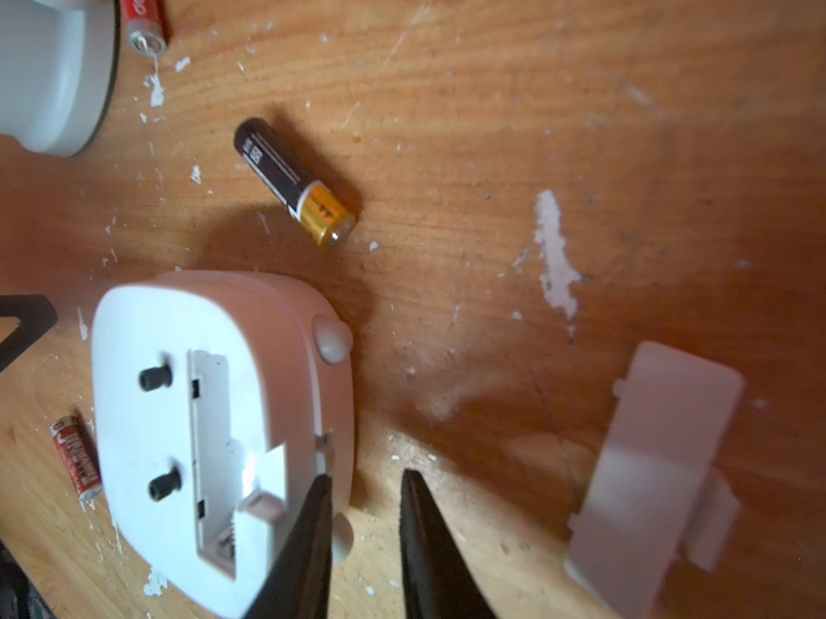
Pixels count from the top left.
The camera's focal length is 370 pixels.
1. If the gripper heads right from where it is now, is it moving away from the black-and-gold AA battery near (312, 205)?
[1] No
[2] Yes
2
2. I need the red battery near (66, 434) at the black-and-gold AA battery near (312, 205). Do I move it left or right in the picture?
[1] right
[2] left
1
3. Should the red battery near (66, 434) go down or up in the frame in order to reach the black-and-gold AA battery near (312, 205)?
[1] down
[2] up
2
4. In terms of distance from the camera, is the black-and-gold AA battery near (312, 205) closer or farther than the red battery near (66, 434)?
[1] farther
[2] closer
2
